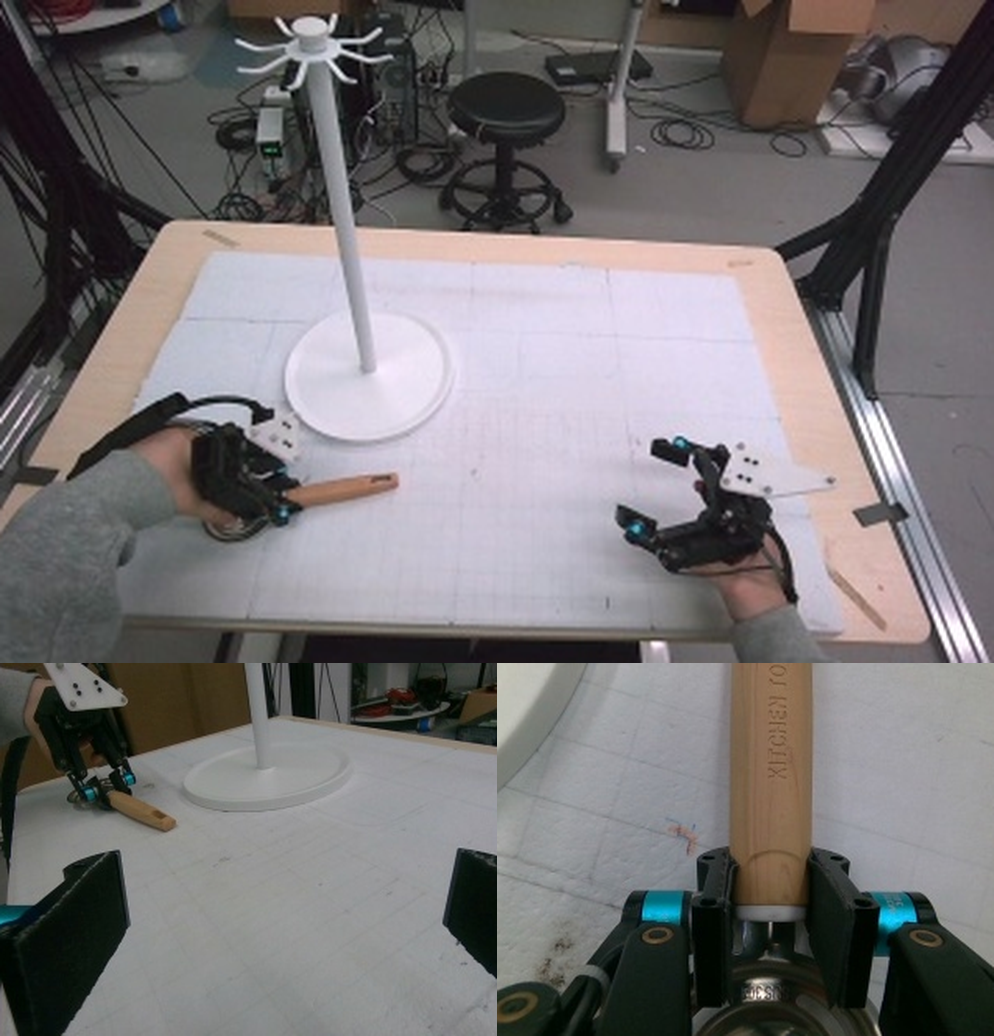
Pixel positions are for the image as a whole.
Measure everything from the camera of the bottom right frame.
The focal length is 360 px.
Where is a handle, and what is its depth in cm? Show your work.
Position in the image: (772, 787)
Opposite edges: (730, 784), (811, 784)
Span in pixels = 811 − 730 = 81 px
True span ≈ 1.9 cm
Distance = focal length × true span ÷ span in pixels = 360 × 1.9 ÷ 81 = 8.4 cm
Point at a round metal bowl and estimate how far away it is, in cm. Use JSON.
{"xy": [780, 1026], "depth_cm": 8.5}
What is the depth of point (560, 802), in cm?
11.0
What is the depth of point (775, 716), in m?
0.083
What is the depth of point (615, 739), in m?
0.111
